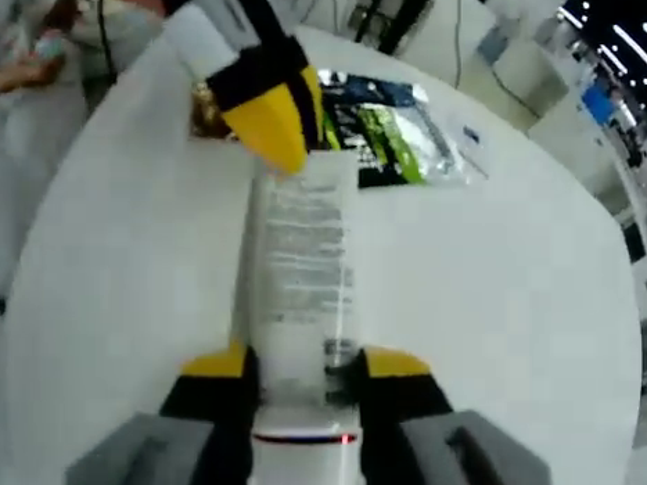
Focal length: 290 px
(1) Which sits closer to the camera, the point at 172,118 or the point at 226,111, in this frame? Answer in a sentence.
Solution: That's the point at 226,111.
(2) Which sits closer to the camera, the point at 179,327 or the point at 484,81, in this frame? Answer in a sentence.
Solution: That's the point at 179,327.
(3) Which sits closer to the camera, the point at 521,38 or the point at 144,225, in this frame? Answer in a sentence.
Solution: That's the point at 144,225.
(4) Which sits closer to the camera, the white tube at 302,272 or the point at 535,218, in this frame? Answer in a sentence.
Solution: That's the white tube at 302,272.
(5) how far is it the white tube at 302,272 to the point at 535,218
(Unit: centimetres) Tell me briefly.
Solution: 29.3 centimeters or so.
